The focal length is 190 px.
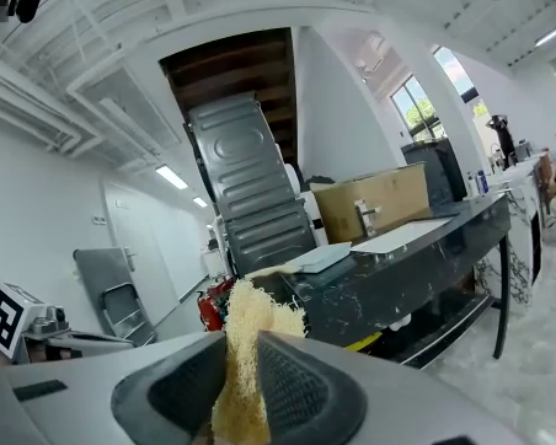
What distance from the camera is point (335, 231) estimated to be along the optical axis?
1308 millimetres

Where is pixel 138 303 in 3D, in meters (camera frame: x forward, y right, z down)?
(1.510, -1.471, 0.860)

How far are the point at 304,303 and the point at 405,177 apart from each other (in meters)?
1.025

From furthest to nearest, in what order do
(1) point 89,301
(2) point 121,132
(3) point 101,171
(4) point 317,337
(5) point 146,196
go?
(5) point 146,196
(3) point 101,171
(2) point 121,132
(1) point 89,301
(4) point 317,337

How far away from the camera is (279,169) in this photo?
118.8cm

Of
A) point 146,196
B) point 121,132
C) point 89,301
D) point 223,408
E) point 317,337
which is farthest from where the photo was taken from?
point 146,196

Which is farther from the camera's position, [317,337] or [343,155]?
[343,155]

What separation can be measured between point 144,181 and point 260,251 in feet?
11.036

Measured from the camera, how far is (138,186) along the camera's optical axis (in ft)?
9.268

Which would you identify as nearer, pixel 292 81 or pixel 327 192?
pixel 327 192

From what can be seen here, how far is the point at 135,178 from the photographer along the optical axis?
2.804 metres

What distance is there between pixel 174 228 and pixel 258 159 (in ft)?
12.012

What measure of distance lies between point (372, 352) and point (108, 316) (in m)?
1.895

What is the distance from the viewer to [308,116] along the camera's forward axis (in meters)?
2.194

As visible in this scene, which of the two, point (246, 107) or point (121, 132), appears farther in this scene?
point (121, 132)

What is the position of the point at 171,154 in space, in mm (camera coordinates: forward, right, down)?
(2672, -1715, -1178)

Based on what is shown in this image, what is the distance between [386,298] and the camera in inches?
15.93

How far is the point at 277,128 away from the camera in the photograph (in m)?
2.405

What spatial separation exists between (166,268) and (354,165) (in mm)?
3292

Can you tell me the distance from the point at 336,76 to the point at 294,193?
1.250m

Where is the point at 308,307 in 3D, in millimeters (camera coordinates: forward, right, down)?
(376, 69, 181)

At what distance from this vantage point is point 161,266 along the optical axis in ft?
9.048

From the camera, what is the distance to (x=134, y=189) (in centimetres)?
266.2
